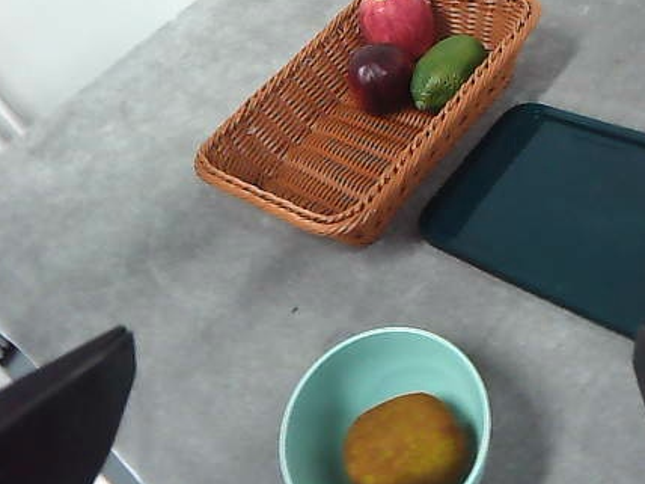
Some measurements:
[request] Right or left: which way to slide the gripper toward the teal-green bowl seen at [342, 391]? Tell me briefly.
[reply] The teal-green bowl? left.
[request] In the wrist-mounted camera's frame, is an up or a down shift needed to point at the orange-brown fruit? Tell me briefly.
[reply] Down, as the camera sees it.
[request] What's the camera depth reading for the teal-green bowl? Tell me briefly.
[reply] Approximately 42.3 cm.
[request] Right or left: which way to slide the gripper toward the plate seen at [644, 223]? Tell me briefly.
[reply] Hmm, right.
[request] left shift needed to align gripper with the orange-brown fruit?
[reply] no
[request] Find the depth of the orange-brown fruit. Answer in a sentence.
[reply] The orange-brown fruit sits about 37.6 cm away.
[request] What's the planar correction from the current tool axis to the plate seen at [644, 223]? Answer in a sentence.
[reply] Move 18.1 cm right and 12.7 cm down.
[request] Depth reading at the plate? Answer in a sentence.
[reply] The depth is 47.6 cm.
